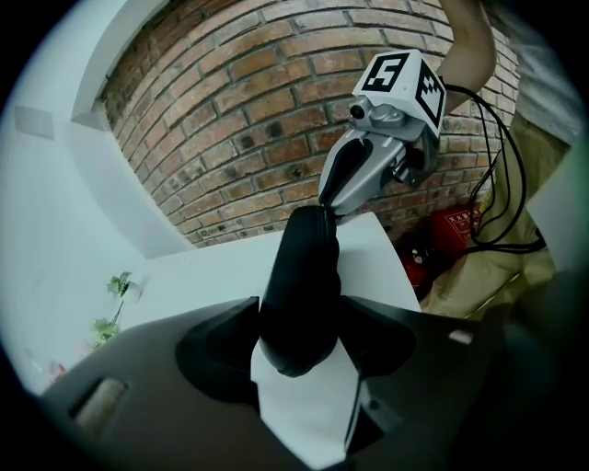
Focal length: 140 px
How far into the scene is the case seen at (304, 286), counting from the camera? Answer in centimeters. Roughly 10.0 cm from the viewpoint.
Could you tell me how far apart point (208, 215) and the case seen at (304, 286) really are? Answer in centimeters. Looks like 49.3 cm.
Camera-to-point (208, 215) range? Answer in centimeters. Close to 46.0 cm.
What's the z-distance of point (200, 287) from the camera? Answer in centimeters. I'd say 19.2 cm.
Point (296, 193) is how far from the camera? Answer in centimeters. The depth is 39.3 cm.
